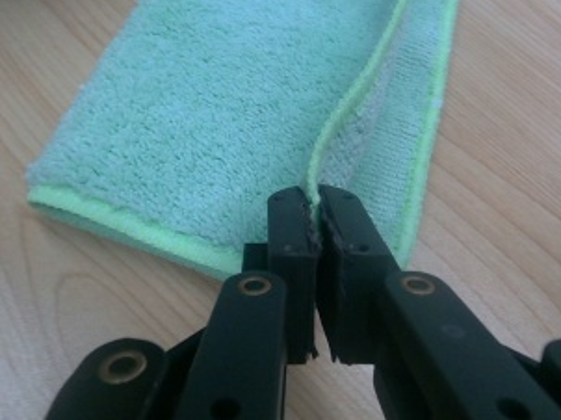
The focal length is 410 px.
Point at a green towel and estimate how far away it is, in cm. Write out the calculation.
Position in the image: (262, 90)
Endpoints: (58, 126), (435, 126)
Size in the image = 435 − 58 = 377 px
Real size ≈ 13.8 cm
Distance = focal length × real size ÷ size in the image = 410 × 13.8 ÷ 377 = 15.0 cm
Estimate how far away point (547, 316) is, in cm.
12.5
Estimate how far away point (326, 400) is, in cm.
11.6
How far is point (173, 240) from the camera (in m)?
0.12
